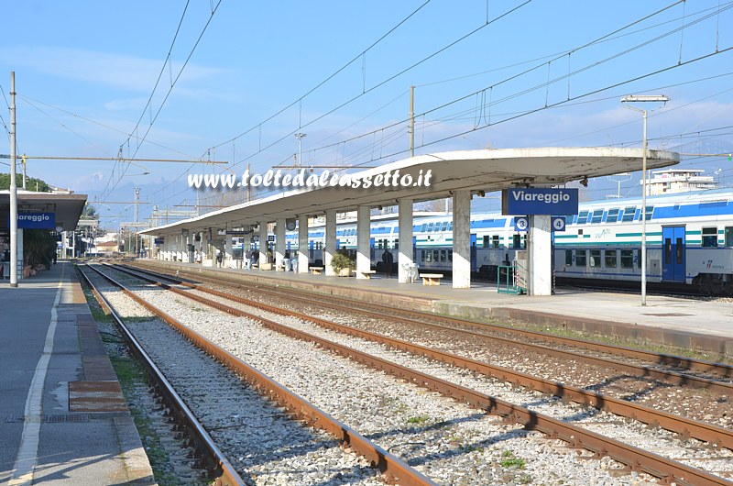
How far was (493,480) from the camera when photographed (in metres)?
6.78

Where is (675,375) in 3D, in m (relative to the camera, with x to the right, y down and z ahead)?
(4.49, 1.92, 11.49)

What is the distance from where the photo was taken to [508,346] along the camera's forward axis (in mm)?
15578

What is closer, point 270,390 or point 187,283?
point 270,390

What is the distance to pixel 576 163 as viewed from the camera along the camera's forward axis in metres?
23.2

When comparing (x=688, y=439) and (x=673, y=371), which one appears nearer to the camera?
(x=688, y=439)

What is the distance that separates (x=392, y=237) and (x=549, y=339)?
35.2m

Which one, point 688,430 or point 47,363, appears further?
point 47,363

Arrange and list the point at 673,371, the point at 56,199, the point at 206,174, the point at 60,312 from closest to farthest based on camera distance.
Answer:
the point at 673,371 → the point at 60,312 → the point at 56,199 → the point at 206,174

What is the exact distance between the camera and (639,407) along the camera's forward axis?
905 cm

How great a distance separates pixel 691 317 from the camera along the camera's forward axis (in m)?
18.9

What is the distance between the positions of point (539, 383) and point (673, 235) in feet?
64.1

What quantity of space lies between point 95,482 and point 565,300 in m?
20.8

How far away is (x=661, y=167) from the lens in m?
24.0

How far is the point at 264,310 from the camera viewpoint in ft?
83.9

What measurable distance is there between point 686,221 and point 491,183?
691 cm

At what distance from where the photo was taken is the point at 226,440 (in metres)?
8.30

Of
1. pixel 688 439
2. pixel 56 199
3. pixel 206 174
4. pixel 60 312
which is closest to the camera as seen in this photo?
pixel 688 439

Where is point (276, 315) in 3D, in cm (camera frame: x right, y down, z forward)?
(-268, 217, 2352)

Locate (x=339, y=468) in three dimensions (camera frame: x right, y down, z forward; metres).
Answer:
(-0.24, 2.02, 7.09)

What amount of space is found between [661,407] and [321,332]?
33.5ft

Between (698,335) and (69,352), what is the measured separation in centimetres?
1152

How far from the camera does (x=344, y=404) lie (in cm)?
1000
